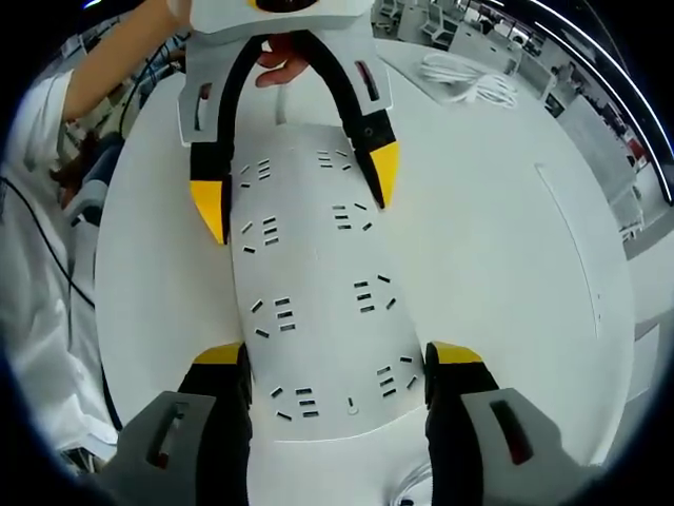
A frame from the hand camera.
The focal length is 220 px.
The camera sees the spot at x=350, y=297 at a depth of 107 mm.
In this photo, of the spot at x=464, y=123 and the spot at x=243, y=373, the one closer to the camera is the spot at x=243, y=373.
The camera's distance to the spot at x=293, y=173 comes out to 130 mm.
The spot at x=400, y=397 is at a depth of 92 mm.
distance from the spot at x=464, y=123 to the spot at x=453, y=336 is roughly 260 mm
Along the camera's viewing axis, the spot at x=453, y=336 is 132 mm out.
From where the picture was taken, the spot at x=182, y=342 is about 115 mm away.
